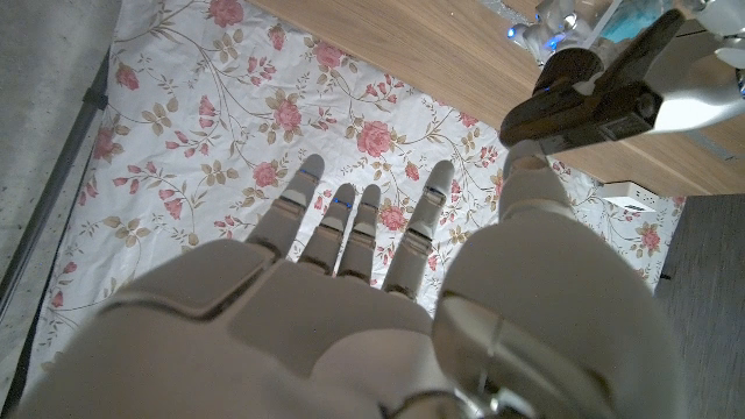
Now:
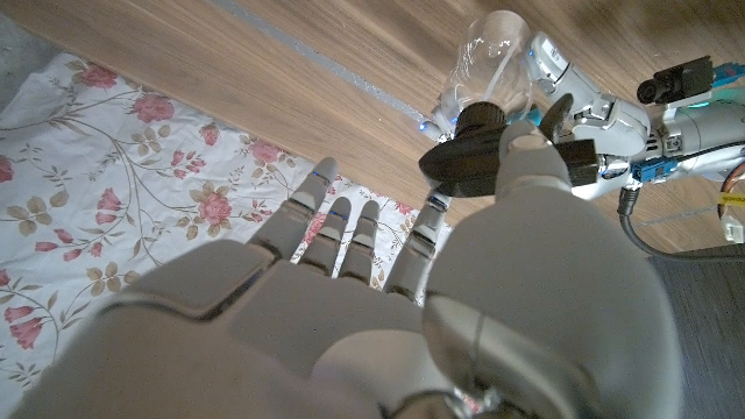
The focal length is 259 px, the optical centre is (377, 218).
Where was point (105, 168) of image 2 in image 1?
[198, 76]
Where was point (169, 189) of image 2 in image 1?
[249, 96]
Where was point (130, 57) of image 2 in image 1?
out of view
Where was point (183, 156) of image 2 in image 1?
[256, 62]
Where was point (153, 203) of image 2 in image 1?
[238, 109]
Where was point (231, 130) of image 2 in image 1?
[295, 32]
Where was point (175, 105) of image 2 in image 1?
[243, 5]
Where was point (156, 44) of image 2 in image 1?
out of view
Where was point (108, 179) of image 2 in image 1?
[202, 87]
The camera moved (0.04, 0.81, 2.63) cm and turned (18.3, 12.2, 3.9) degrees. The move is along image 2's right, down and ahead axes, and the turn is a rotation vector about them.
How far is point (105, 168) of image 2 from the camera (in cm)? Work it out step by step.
In image 1: (198, 76)
Lens distortion: small, but non-square pixels can throw off triangulation
Estimated depth ≈ 43.0 cm
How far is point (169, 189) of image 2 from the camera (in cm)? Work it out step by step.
In image 1: (249, 96)
Lens distortion: small, but non-square pixels can throw off triangulation
Estimated depth ≈ 47.4 cm
